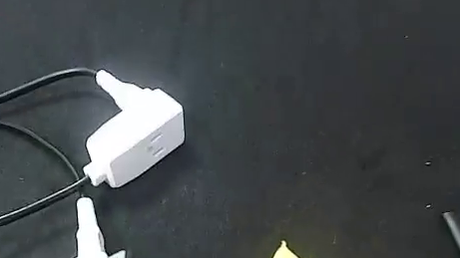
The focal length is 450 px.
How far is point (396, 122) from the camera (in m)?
0.24
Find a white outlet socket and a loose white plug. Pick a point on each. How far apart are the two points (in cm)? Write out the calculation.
White outlet socket: at (140, 137), depth ≈ 22.4 cm
Loose white plug: at (88, 234), depth ≈ 20.8 cm
Gap in the image plane ≈ 5.2 cm
Depth gap = 22.4 - 20.8 = 1.6 cm
Distance = √(gap in the image plane² + depth gap²) = √(5.2² + 1.6²) = 5.4 cm
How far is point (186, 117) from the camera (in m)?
0.26
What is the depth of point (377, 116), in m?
0.25
